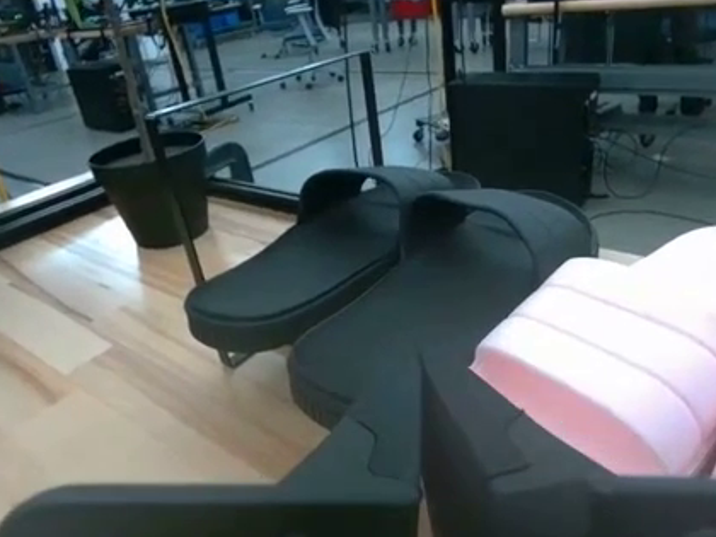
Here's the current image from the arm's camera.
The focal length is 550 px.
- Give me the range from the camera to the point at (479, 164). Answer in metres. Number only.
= 2.54
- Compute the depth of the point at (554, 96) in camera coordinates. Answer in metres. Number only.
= 2.27
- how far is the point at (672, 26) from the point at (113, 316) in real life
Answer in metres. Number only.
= 3.44
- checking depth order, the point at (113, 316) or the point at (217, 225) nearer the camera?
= point at (113, 316)
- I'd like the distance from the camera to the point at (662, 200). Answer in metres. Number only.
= 2.46
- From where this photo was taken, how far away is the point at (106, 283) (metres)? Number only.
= 0.54
